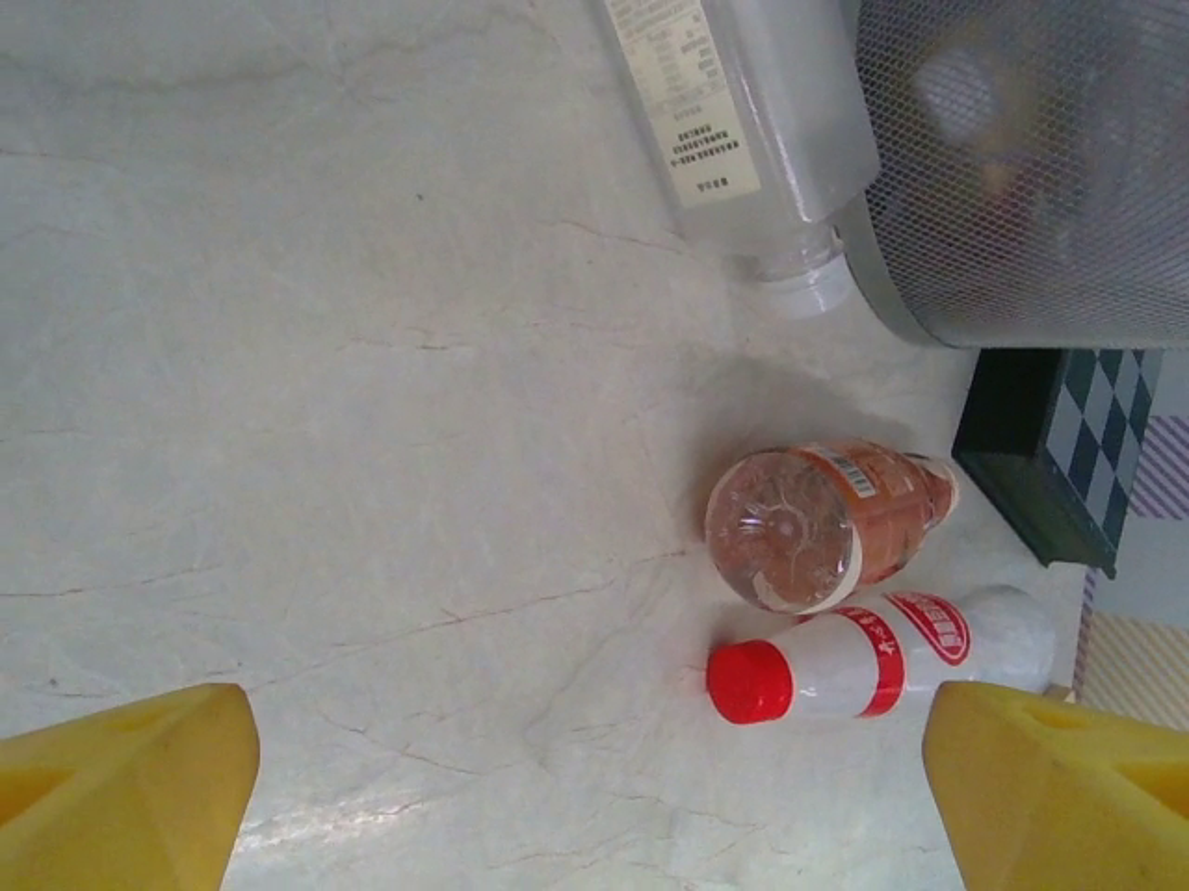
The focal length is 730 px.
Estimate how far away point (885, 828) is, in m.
0.39
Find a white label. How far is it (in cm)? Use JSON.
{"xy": [666, 41], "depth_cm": 21.4}
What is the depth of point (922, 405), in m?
0.39
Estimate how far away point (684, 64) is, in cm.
21.4
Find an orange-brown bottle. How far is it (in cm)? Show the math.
Position in the image: (820, 520)
Edge pixels: (821, 445), (845, 595)
Span in pixels = sqrt((845 - 821)^2 + (595 - 445)^2) = 152 px
Actual span ≈ 5.0 cm
Distance = focal length * actual span / span in pixels = 730 * 5.0 / 152 = 24.0 cm
